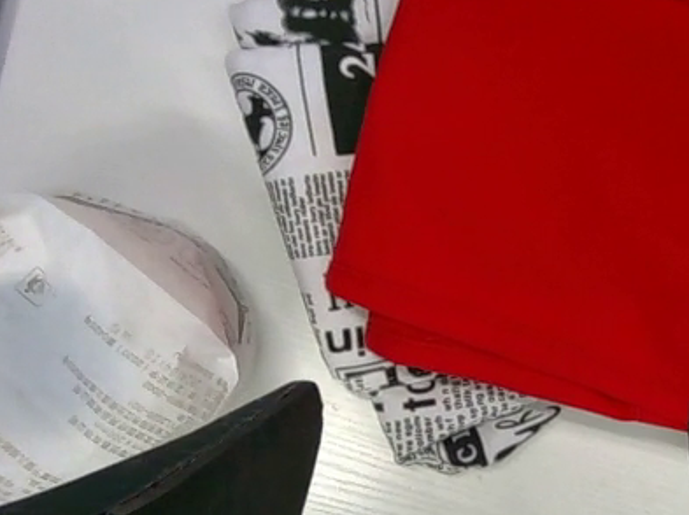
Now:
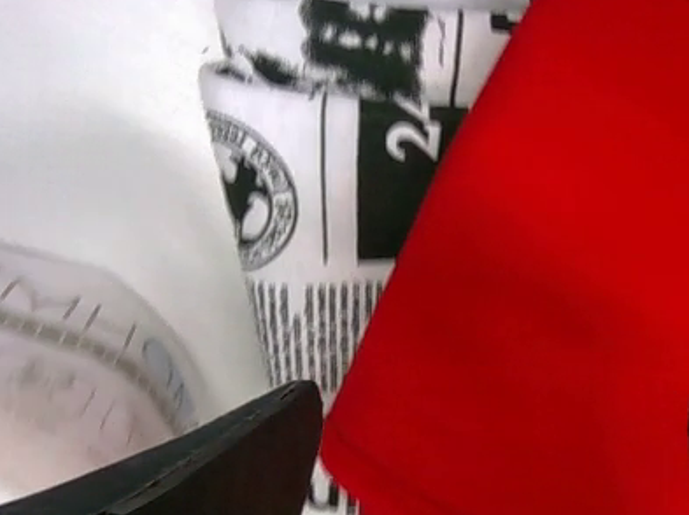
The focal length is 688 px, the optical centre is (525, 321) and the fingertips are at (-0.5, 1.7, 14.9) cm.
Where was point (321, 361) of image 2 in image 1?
[322, 228]
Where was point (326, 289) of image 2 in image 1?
[318, 176]
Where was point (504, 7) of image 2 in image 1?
out of view
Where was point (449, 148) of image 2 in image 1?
[379, 69]
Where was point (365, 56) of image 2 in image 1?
[320, 22]
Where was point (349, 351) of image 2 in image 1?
[340, 216]
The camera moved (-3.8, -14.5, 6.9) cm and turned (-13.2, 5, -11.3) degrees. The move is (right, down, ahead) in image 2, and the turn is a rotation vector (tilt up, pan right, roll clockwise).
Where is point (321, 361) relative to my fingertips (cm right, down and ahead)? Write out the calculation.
In image 1: (322, 228)
Lens distortion: small
With the camera's turn undone = (322, 228) rotated by (13.2, -5, 11.3) degrees = (280, 4)
Disparity in y = 4 - 361 = -357 px
Pixels from centre = 4 - 321 = -317 px
Depth = (focal length * move down - pixels from centre * move ahead) / disparity = (688 * (-14.5) - (-317) * 6.9) / (-357) = (-9976 - (-2187.3)) / (-357) = -7788.7 / (-357) = 21.8 cm
Right of the camera = (x - centre x) * depth / focal length = (321 - 525) * 21.8 / 688 = -6.5 cm
Down from the camera = (y - centre y) * depth / focal length = (361 - 321) * 21.8 / 688 = 1.3 cm
From the fingertips = (right, down, depth) - fingertips = (-6.5, 1.3, 21.8) - (-0.5, 1.7, 14.9) = (-6.0, -0.4, 6.9) cm
Between the fingers? no
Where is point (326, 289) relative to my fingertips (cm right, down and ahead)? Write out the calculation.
In image 1: (318, 176)
Lens distortion: small
With the camera's turn undone = (318, 176) rotated by (13.2, -5, 11.3) degrees = (282, -58)
Disparity in y = -58 - 289 = -347 px
Pixels from centre = -58 - 321 = -379 px
Depth = (focal length * move down - pixels from centre * move ahead) / disparity = (688 * (-14.5) - (-379) * 6.9) / (-347) = (-9976 - (-2615.1)) / (-347) = -7360.9 / (-347) = 21.2 cm
Right of the camera = (x - centre x) * depth / focal length = (326 - 525) * 21.2 / 688 = -6.1 cm
Down from the camera = (y - centre y) * depth / focal length = (289 - 321) * 21.2 / 688 = -1.0 cm
From the fingertips = (right, down, depth) - fingertips = (-6.1, -1.0, 21.2) - (-0.5, 1.7, 14.9) = (-5.6, -2.7, 6.3) cm
Between the fingers? no
